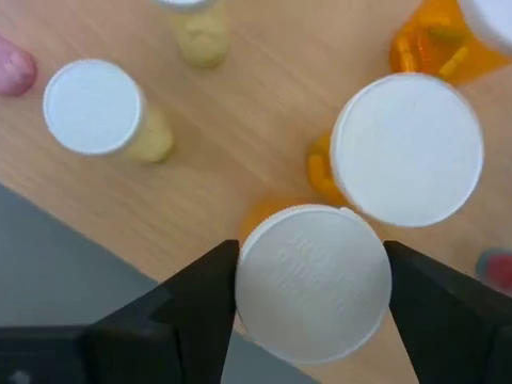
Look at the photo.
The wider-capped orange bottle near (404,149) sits eighty-one millimetres from the camera.
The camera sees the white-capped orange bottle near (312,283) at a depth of ninety millimetres.
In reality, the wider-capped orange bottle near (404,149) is thirty-eight millimetres wide.
